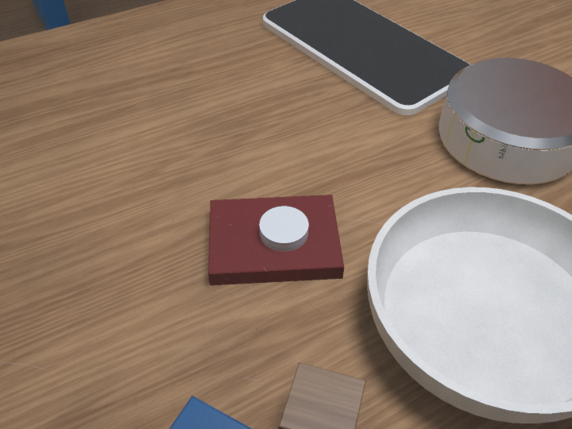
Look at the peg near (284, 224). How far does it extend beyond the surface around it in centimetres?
approx. 0.7 cm
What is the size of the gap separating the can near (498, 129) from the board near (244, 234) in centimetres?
approx. 8.3 cm
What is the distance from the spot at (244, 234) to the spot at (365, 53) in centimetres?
approx. 18.7 cm
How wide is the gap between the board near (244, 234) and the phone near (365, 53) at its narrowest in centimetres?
approx. 9.4 cm
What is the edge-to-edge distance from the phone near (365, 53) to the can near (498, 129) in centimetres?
approx. 1.1 cm
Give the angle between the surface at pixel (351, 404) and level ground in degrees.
approx. 0 degrees
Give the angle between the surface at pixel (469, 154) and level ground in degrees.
approx. 90 degrees
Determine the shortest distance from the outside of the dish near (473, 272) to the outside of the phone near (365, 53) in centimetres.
approx. 9.7 cm
